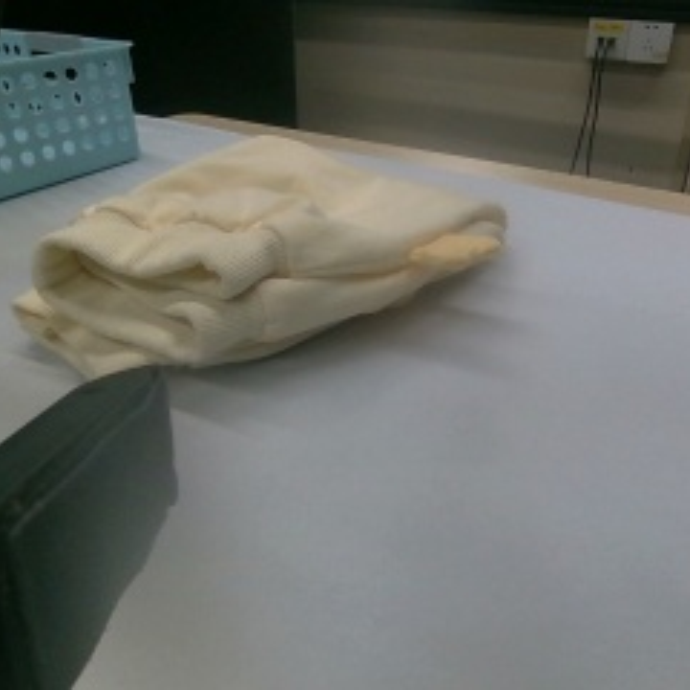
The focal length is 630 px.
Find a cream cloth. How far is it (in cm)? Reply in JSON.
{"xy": [268, 242], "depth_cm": 22.9}
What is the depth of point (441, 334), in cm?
27.3
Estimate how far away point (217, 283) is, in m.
0.223
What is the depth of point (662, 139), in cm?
137.6
